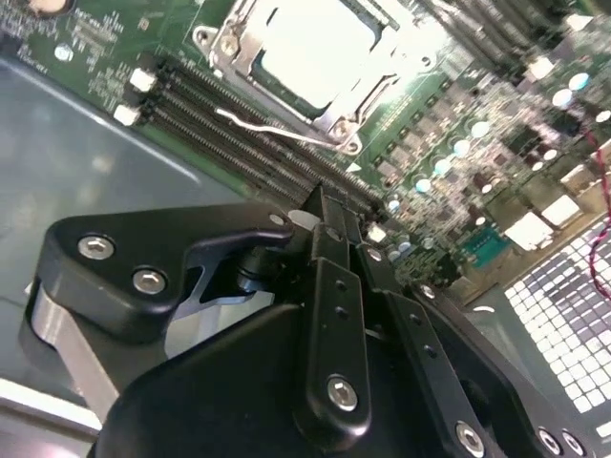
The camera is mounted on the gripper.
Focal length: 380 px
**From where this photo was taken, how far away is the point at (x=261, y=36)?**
Roughly 0.176 m from the viewpoint.

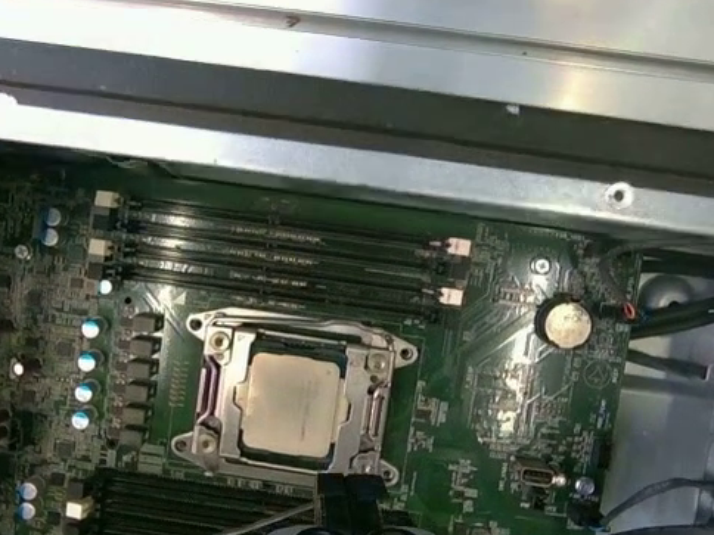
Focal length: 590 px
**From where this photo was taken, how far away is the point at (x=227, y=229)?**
Roughly 0.257 m from the viewpoint.

